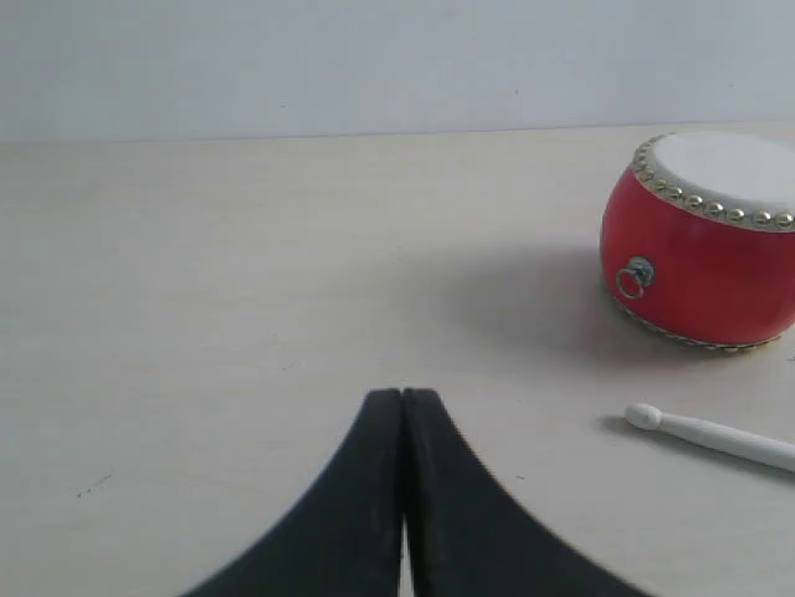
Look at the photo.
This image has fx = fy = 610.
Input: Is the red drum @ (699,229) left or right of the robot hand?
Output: Right, as far as I can tell.
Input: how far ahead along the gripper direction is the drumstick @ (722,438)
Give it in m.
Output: It's 0.176 m.
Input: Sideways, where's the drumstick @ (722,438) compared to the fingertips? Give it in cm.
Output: Probably 17.2 cm to the right.
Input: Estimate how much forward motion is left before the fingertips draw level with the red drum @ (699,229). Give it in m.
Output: 0.231 m along the approach axis.
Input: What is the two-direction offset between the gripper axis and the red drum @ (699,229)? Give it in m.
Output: Go 0.169 m to the right and 0.028 m down.
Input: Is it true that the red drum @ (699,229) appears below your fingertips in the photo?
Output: No.
